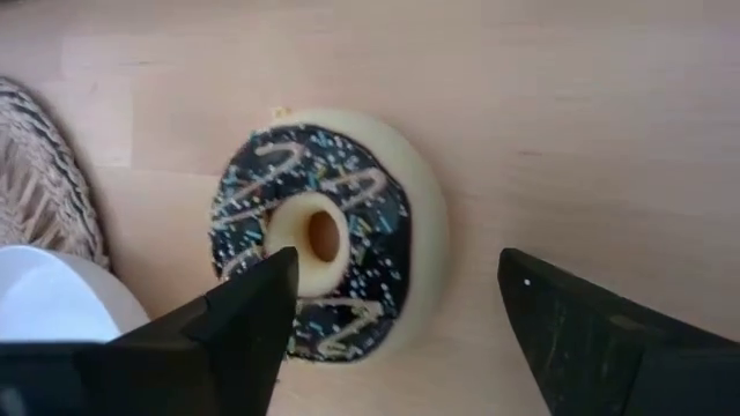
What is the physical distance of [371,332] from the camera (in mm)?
104

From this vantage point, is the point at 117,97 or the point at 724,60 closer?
the point at 724,60

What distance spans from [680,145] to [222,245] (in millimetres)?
136

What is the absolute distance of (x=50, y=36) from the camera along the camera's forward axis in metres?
0.243

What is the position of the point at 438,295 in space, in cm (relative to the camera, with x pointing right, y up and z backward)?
(2.3, -2.8, -12.2)

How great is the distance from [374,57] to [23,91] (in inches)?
10.54

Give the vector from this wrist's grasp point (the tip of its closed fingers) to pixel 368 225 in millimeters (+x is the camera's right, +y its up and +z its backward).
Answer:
(-10, 14, 6)

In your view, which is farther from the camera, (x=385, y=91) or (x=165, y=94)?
(x=165, y=94)

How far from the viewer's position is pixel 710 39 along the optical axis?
9.5 cm

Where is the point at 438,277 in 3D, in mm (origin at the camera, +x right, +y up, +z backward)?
(22, -22, -117)

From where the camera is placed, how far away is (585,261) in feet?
0.349

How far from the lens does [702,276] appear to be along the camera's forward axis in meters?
0.095

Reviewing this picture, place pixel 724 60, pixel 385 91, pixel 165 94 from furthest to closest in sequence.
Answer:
1. pixel 165 94
2. pixel 385 91
3. pixel 724 60

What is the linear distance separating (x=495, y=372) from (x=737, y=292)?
0.065 m

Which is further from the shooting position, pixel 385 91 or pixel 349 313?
pixel 385 91

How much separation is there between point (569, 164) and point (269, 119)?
0.115m

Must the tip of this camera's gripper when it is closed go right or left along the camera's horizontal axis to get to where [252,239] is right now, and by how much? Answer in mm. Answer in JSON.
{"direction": "left", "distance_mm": 47}

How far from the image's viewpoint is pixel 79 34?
22.9 cm

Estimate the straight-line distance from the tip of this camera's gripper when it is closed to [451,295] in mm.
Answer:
25

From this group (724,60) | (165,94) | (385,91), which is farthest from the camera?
(165,94)

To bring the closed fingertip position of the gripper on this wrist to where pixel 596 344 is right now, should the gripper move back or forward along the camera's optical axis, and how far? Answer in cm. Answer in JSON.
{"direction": "back", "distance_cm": 4.3}

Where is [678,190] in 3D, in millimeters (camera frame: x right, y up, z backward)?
(81, 5, -97)

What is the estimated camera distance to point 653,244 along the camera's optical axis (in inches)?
3.91

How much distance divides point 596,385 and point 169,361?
0.232 ft

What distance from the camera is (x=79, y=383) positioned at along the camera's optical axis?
36mm

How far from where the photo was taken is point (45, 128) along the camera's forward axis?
23.9cm

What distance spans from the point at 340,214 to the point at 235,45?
0.362 feet
